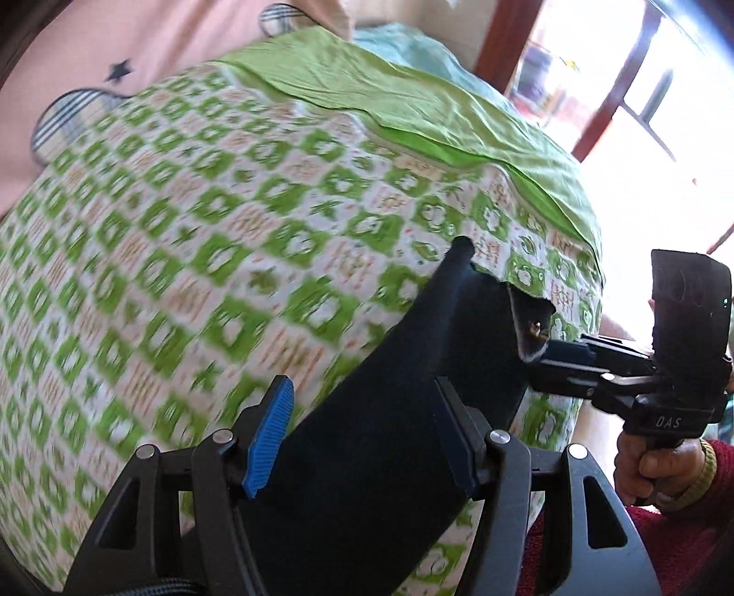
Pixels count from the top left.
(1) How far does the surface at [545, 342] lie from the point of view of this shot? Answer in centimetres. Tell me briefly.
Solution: Looking through the camera, the surface at [545, 342] is about 15.8 cm away.
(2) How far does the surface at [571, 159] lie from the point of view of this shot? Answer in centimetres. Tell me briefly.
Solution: Looking through the camera, the surface at [571, 159] is about 35.7 cm away.
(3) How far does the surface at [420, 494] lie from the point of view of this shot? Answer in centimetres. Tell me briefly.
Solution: Looking through the camera, the surface at [420, 494] is about 13.9 cm away.
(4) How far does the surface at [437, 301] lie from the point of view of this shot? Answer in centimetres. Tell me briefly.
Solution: Looking through the camera, the surface at [437, 301] is about 18.5 cm away.
